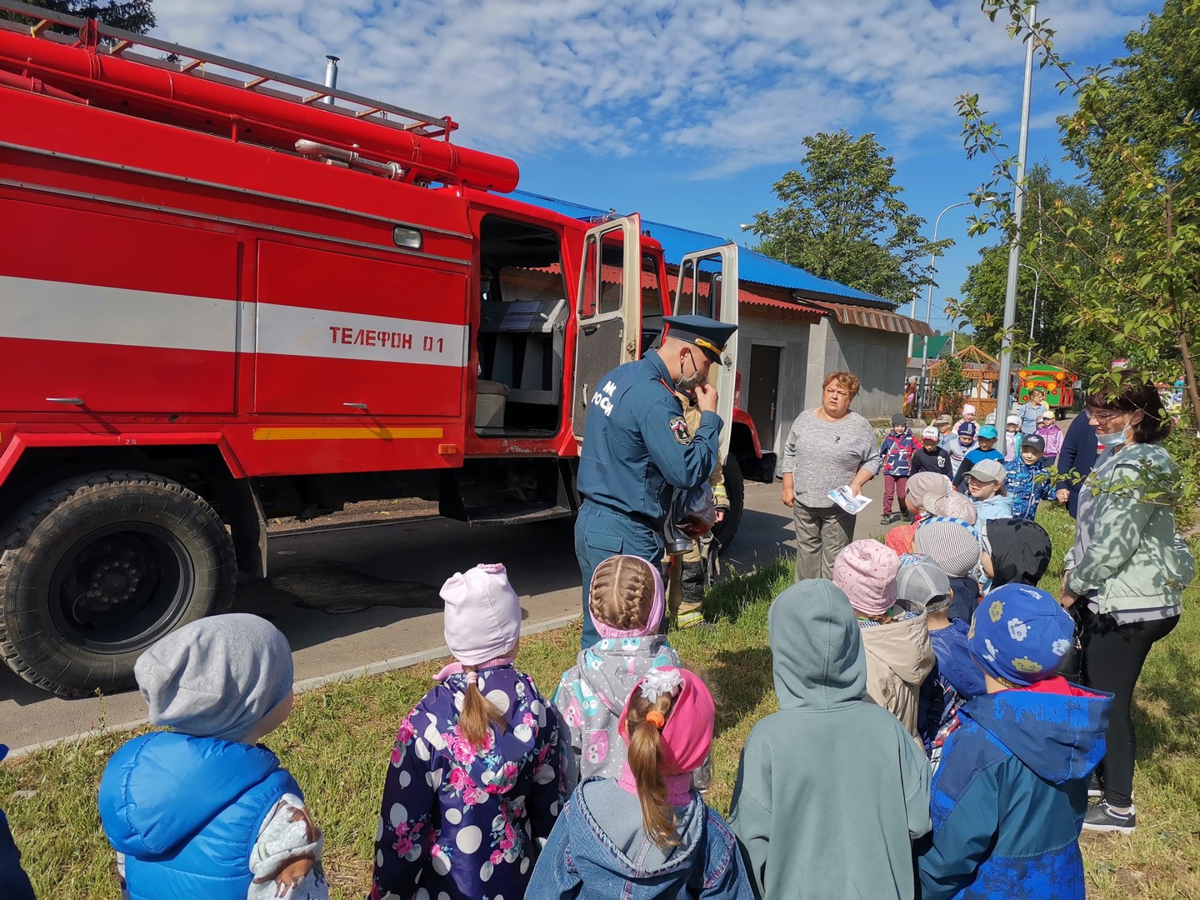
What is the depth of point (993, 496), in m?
4.51
